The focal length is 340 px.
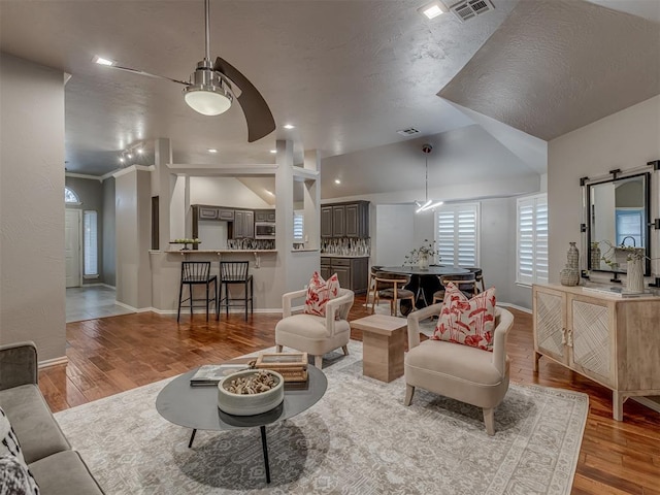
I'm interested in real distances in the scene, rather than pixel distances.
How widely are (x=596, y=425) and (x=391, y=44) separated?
3.31m

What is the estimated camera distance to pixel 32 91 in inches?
127

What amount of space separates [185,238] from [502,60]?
18.2ft

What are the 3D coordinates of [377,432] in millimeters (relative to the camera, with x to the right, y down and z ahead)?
(317, 1225, 2264)

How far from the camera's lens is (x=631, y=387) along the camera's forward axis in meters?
2.48

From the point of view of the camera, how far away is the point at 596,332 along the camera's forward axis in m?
2.68

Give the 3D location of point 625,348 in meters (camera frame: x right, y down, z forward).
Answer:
(2.16, 0.73, 2.50)

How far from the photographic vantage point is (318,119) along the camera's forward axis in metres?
4.77

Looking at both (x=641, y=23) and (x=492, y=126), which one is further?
(x=492, y=126)

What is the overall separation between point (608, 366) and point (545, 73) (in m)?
2.41

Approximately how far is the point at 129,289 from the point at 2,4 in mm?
4881

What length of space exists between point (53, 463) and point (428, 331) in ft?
13.8

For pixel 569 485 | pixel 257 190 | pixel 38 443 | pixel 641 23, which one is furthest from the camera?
pixel 257 190

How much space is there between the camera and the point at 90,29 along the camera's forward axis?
275 cm

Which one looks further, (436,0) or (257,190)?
(257,190)

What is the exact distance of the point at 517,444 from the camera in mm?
2133

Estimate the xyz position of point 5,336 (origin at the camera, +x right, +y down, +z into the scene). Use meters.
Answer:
(-2.96, 0.82, 3.13)

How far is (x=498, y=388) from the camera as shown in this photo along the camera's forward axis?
7.39ft

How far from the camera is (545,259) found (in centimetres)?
564

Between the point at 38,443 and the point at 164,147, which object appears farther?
the point at 164,147

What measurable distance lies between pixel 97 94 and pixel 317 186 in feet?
11.5

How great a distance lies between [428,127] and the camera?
5086 millimetres

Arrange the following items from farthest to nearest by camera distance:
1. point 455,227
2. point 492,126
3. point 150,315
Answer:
1. point 455,227
2. point 150,315
3. point 492,126
